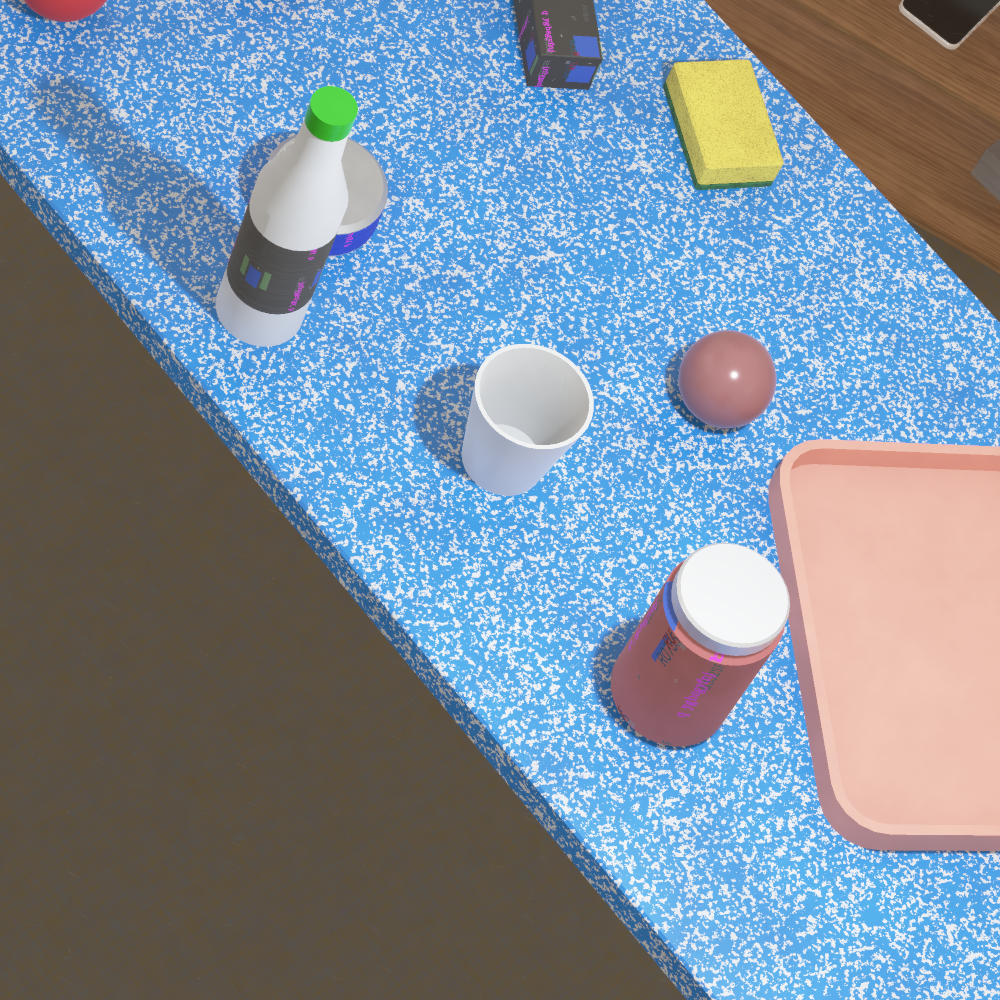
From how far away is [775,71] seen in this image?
3789 mm

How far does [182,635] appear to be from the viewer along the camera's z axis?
128.32 inches

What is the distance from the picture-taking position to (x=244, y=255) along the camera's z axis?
223.4 centimetres

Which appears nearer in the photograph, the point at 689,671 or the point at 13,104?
the point at 689,671

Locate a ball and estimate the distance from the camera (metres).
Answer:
(727, 379), 2.311 metres

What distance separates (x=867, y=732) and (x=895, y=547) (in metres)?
0.15

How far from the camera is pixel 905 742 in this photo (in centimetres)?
227.2

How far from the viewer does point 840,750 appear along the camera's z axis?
2.26 m

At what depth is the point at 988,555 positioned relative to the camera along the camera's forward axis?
7.759 feet

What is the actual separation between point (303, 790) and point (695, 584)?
1148 mm

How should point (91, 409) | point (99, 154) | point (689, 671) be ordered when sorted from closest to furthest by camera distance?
1. point (689, 671)
2. point (99, 154)
3. point (91, 409)

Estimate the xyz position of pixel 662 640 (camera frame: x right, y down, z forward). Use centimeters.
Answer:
(10.1, 8.7, 214.3)

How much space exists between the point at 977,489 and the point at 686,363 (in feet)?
0.75

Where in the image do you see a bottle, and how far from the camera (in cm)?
[289,227], 218.4 cm

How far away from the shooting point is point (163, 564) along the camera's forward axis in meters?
3.29

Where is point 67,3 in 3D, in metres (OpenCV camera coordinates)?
(-0.295, -0.338, 2.350)

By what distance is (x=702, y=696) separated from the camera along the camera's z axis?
2.16m

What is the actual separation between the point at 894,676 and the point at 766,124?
0.43 meters
